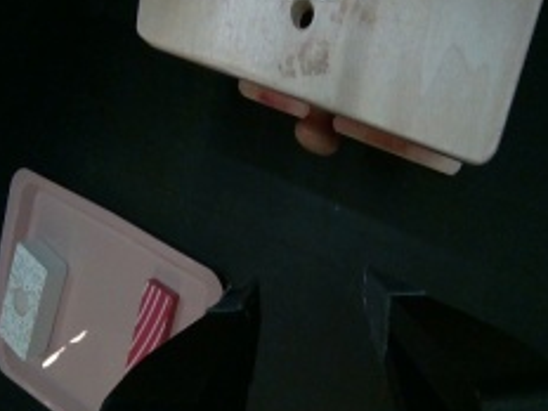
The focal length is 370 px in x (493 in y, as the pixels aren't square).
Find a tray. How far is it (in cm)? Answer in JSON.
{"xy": [112, 261], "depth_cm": 30.0}
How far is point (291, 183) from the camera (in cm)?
25.3
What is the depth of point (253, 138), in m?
0.26
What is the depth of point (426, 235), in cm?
22.9
